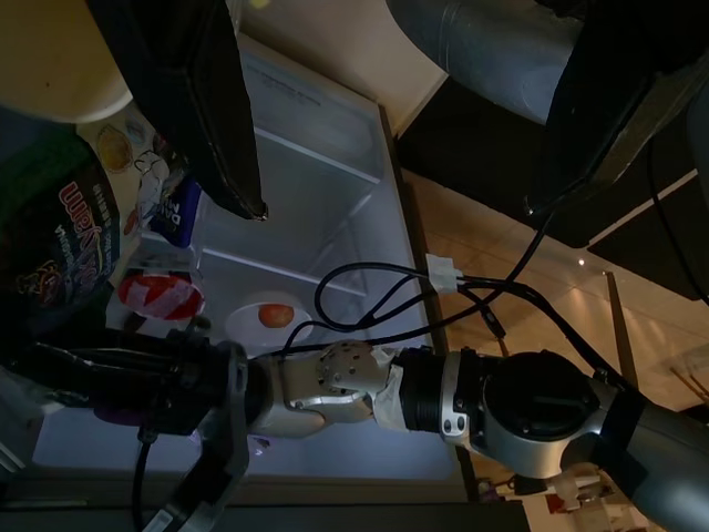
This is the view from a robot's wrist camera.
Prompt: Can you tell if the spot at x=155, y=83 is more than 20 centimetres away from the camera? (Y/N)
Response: N.

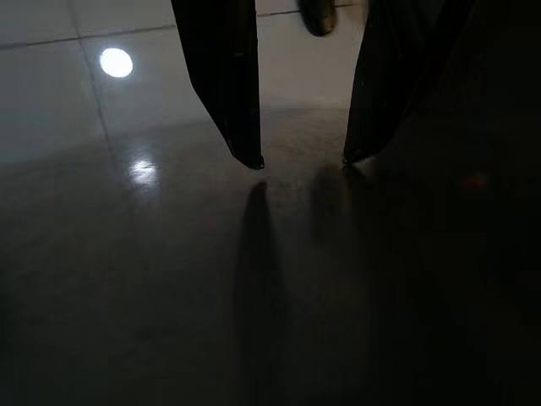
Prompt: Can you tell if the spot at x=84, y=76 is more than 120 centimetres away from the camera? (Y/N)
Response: N.

